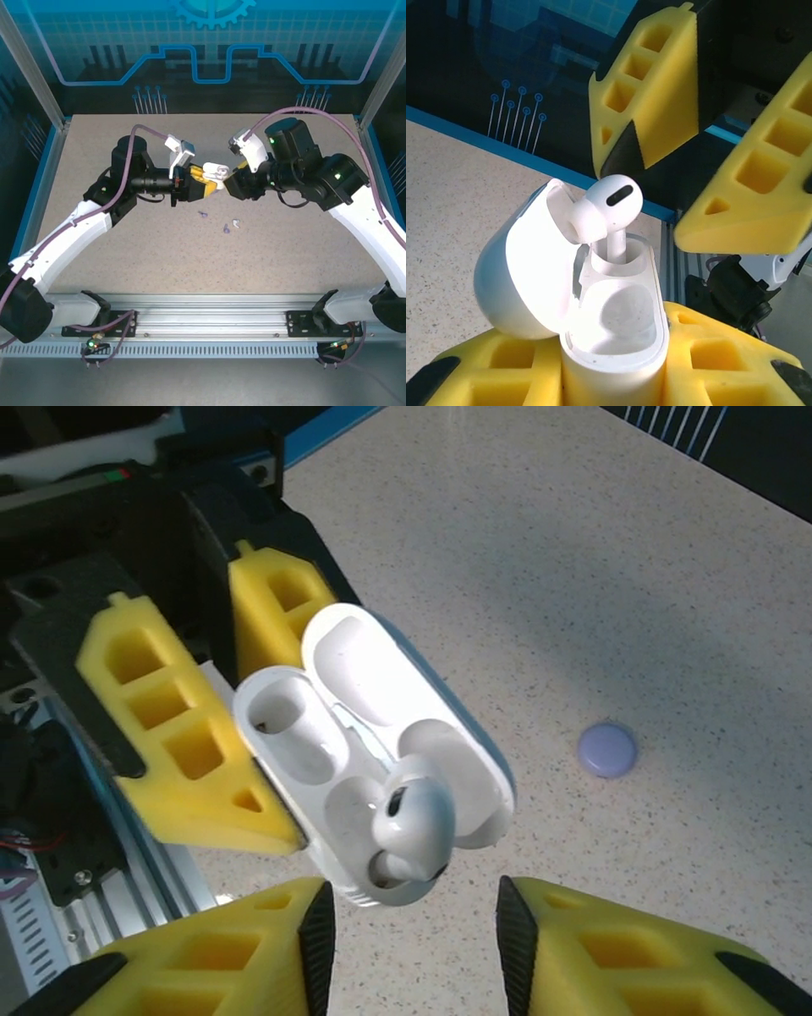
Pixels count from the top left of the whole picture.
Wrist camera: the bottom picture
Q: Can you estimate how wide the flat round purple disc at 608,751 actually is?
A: 5.0 centimetres
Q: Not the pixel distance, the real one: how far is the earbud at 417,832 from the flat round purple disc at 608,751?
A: 38.7 centimetres
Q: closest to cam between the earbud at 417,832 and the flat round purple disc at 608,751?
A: The earbud
